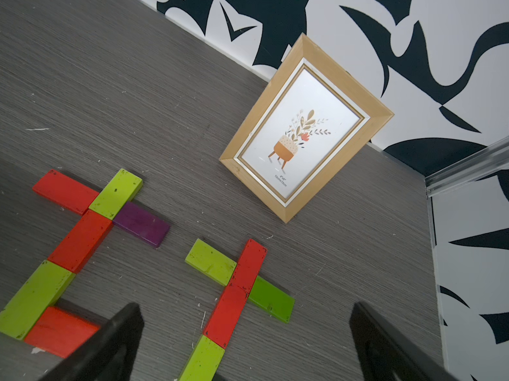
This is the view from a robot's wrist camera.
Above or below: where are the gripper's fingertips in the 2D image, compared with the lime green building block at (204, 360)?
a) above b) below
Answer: a
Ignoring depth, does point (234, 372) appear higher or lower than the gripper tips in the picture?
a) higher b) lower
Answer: b
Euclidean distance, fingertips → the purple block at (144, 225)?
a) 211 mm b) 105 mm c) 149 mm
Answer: a
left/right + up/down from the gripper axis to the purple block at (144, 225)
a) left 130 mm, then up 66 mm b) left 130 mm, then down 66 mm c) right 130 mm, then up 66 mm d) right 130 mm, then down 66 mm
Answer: b
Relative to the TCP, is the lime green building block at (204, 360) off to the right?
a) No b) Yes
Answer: a
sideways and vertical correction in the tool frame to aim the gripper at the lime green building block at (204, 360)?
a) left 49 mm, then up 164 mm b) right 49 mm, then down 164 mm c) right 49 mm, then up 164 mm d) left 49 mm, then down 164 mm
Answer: d
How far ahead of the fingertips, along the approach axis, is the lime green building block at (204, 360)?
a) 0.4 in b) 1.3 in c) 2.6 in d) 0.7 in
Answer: c
